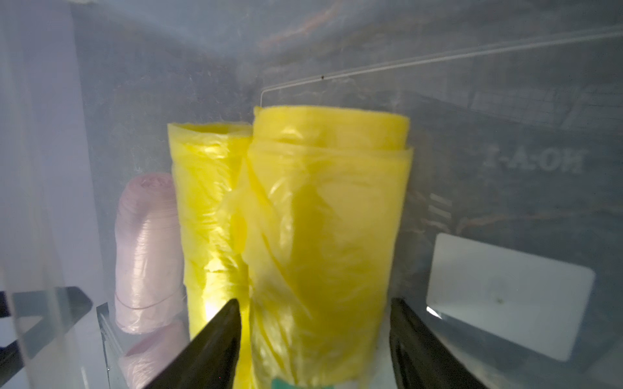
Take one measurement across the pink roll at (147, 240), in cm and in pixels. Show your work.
Physical span ≈ 13.6 cm
Edges: (146, 174), (150, 332)
Apparent span = sqrt((150 - 146)^2 + (332 - 174)^2) = 158 px
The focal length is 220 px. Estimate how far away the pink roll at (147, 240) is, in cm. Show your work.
Distance from the camera = focal length * physical span / apparent span = 220 * 13.6 / 158 = 18.9 cm
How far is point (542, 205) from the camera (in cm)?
6.7
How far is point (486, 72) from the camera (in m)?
0.069
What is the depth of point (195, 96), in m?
0.161
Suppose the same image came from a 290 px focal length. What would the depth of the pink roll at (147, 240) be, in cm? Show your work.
Distance from the camera = focal length * physical span / apparent span = 290 * 13.6 / 158 = 25.0 cm
